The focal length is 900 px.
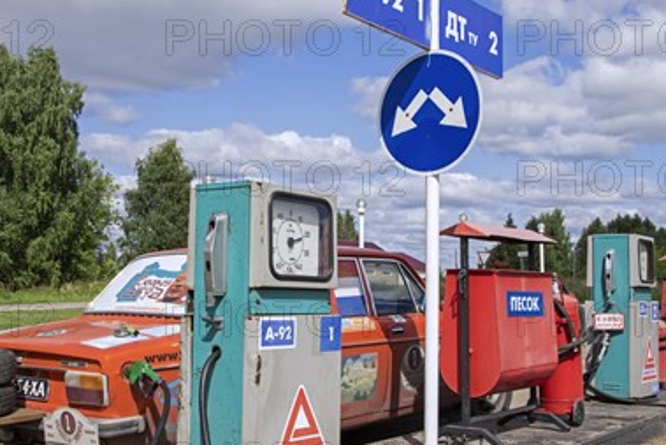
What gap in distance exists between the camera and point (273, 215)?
4740mm

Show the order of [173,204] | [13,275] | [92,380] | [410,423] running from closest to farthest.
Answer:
[92,380], [410,423], [13,275], [173,204]

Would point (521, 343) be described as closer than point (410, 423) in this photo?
Yes

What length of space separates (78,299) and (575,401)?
87.0 ft

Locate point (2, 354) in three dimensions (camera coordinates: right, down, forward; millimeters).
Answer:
(-2098, 837, 5725)

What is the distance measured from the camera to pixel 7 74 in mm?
43864

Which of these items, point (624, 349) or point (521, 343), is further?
point (624, 349)

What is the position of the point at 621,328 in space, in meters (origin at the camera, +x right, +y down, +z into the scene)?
(2.86, 1.05, 8.92)

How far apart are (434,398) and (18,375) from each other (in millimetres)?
2878

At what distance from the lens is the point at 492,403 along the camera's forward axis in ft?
28.7

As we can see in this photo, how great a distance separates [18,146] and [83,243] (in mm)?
6314

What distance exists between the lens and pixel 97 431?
17.4 ft

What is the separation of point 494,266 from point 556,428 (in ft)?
4.97

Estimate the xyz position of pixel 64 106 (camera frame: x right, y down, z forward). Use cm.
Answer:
(-1311, -565, 4400)

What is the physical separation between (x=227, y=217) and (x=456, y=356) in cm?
290

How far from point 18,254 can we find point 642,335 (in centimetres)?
3927

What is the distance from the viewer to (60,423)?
5416mm

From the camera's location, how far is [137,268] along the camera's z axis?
7393 mm

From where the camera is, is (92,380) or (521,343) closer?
(92,380)

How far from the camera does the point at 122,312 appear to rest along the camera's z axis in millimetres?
6942

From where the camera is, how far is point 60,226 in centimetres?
4369

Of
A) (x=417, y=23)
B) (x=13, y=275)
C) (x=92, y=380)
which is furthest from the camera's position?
(x=13, y=275)

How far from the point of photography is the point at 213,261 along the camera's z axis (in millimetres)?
4705
